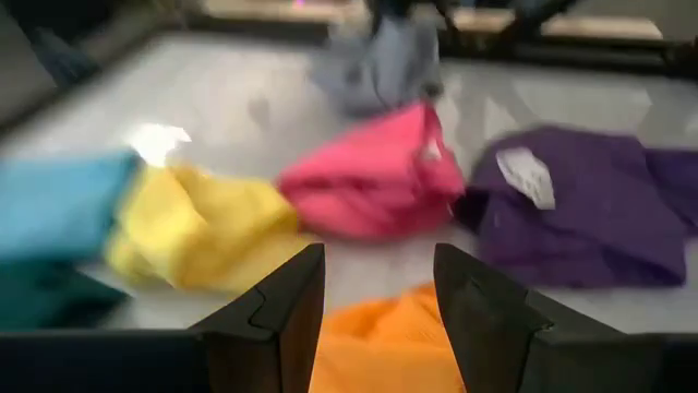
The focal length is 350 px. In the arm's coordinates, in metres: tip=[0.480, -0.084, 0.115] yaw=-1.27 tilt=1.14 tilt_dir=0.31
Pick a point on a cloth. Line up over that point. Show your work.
Cloth: at (372, 189)
Going straight down, the gripper lands at: (378, 367)
Offset right in the image ~ 0.001 m
Offset up in the image ~ 0.122 m
Image right, in the arm's axes = (cos(yaw), sin(yaw)) = (cos(-1.27), sin(-1.27)) = (0.296, -0.955)
Image up, in the arm's axes = (-sin(yaw), cos(yaw)) = (0.955, 0.296)
Move = offset right * image right + offset up * image up = 0.001 * (0.296, -0.955) + 0.122 * (0.955, 0.296) = (0.117, 0.035) m
New position = tip + move = (0.480, -0.084) + (0.117, 0.035) = (0.597, -0.049) m
Length of the move = sqrt(0.117**2 + 0.035**2) = 0.122 m
Lined up before the move (within 0.02 m)? 0.122 >= 0.02, so no
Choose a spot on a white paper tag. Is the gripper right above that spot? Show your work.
White paper tag: at (525, 169)
Going straight down, the gripper lands at: (378, 367)
Offset right in the image ~ 0.114 m
Offset up in the image ~ 0.134 m
Image right, in the arm's axes = (cos(yaw), sin(yaw)) = (cos(-1.27), sin(-1.27)) = (0.296, -0.955)
Image up, in the arm's axes = (-sin(yaw), cos(yaw)) = (0.955, 0.296)
Move = offset right * image right + offset up * image up = 0.114 * (0.296, -0.955) + 0.134 * (0.955, 0.296) = (0.162, -0.069) m
New position = tip + move = (0.480, -0.084) + (0.162, -0.069) = (0.642, -0.153) m
Length of the move = sqrt(0.162**2 + (-0.069)**2) = 0.176 m
Lined up (within 0.02 m)? 0.176 >= 0.02, so no
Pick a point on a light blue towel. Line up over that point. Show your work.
Light blue towel: at (61, 192)
Going straight down, the gripper lands at: (378, 367)
Offset right in the image ~ -0.241 m
Offset up in the image ~ 0.133 m
Image right, in the arm's axes = (cos(yaw), sin(yaw)) = (cos(-1.27), sin(-1.27)) = (0.296, -0.955)
Image up, in the arm's axes = (-sin(yaw), cos(yaw)) = (0.955, 0.296)
Move = offset right * image right + offset up * image up = -0.241 * (0.296, -0.955) + 0.133 * (0.955, 0.296) = (0.056, 0.270) m
New position = tip + move = (0.480, -0.084) + (0.056, 0.270) = (0.536, 0.186) m
Length of the move = sqrt(0.056**2 + 0.270**2) = 0.276 m
Lined up before the move (within 0.02 m)? 0.276 >= 0.02, so no
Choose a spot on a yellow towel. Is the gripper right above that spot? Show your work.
Yellow towel: at (204, 235)
Going straight down, the gripper lands at: (378, 367)
Offset right in the image ~ -0.102 m
Offset up in the image ~ 0.073 m
Image right, in the arm's axes = (cos(yaw), sin(yaw)) = (cos(-1.27), sin(-1.27)) = (0.296, -0.955)
Image up, in the arm's axes = (-sin(yaw), cos(yaw)) = (0.955, 0.296)
Move = offset right * image right + offset up * image up = -0.102 * (0.296, -0.955) + 0.073 * (0.955, 0.296) = (0.040, 0.119) m
New position = tip + move = (0.480, -0.084) + (0.040, 0.119) = (0.520, 0.035) m
Length of the move = sqrt(0.040**2 + 0.119**2) = 0.126 m
Lined up (within 0.02 m)? 0.126 >= 0.02, so no
